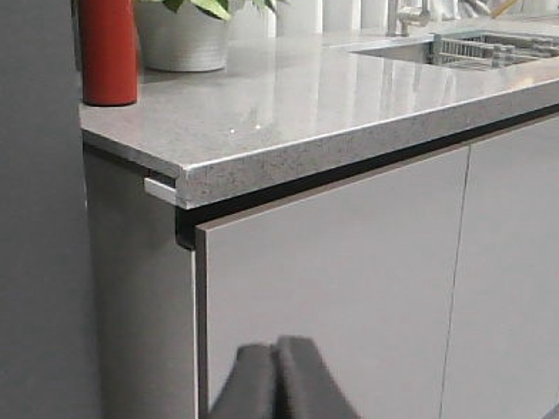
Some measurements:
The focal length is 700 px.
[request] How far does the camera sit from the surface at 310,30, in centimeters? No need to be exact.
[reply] 167 centimeters.
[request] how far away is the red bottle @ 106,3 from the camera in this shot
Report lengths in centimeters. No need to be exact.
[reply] 85 centimeters.
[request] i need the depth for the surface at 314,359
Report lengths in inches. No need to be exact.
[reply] 4 inches.
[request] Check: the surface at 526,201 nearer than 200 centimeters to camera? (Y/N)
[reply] Y.
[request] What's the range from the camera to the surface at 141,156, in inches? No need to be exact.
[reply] 29 inches.
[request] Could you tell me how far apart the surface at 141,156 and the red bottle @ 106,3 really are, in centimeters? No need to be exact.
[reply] 23 centimeters.
